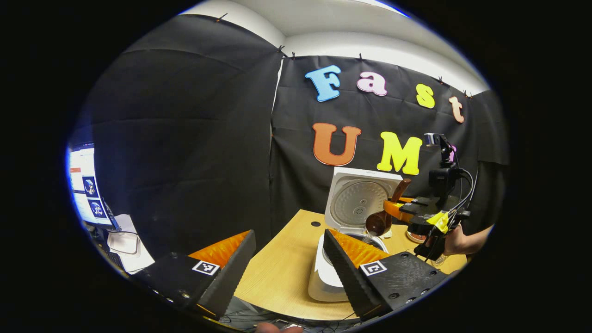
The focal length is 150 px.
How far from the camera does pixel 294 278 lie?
0.348 meters

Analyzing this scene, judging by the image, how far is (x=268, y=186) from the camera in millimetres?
1040

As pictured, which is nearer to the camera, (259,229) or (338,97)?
(338,97)

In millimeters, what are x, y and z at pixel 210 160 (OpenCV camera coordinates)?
(-417, -49, 642)

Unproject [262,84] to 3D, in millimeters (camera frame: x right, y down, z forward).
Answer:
(-217, -627, 808)

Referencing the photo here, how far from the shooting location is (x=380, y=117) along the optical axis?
32.21 inches

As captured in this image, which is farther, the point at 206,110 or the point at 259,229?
the point at 259,229

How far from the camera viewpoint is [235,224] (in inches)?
31.93

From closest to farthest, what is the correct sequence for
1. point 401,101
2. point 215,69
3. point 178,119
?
point 178,119 → point 215,69 → point 401,101

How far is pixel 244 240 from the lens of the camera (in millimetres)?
115

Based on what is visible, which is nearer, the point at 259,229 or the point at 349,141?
the point at 349,141

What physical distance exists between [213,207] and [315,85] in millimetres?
1099

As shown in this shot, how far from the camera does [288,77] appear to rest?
92.5cm

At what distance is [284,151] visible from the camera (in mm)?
986

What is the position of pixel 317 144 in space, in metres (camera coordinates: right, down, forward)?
(0.146, -0.180, 0.942)

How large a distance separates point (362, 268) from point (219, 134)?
0.777 m

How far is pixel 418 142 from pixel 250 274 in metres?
1.227

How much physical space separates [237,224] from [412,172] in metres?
1.226

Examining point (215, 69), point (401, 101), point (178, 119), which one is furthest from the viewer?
point (401, 101)

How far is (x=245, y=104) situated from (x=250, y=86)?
14.3cm

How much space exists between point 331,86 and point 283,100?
36.3 cm

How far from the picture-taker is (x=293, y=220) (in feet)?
2.464

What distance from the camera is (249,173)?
88.0cm
